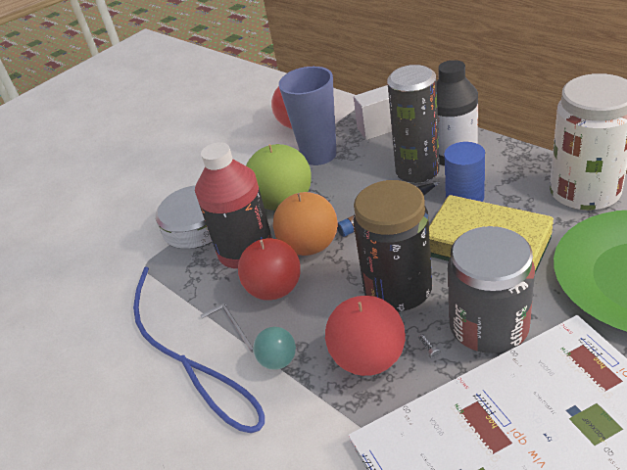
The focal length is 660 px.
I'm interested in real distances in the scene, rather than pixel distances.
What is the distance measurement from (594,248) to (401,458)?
0.301 m

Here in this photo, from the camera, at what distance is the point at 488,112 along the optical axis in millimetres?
1244

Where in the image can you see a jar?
(394, 243)

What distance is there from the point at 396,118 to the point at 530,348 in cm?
29.6

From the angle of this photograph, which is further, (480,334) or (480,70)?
(480,70)

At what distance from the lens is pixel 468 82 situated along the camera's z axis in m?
0.762

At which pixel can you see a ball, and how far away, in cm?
(274, 348), 59.7 cm

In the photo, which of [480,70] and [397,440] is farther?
[480,70]

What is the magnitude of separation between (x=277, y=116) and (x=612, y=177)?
433 millimetres

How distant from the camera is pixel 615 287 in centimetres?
62.8

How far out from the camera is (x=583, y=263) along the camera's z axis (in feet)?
2.134

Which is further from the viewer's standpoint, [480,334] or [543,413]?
[480,334]

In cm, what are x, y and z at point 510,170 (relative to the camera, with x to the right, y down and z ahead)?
(23.4, -7.6, 78.8)

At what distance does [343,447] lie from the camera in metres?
0.552

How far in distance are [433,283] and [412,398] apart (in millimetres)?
138

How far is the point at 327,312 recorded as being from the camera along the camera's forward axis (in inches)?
26.21

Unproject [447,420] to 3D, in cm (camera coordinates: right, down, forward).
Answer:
(11.0, 15.3, 54.5)

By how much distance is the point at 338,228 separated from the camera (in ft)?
2.444

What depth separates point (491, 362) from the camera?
1.905 ft

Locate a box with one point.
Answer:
[373, 113]
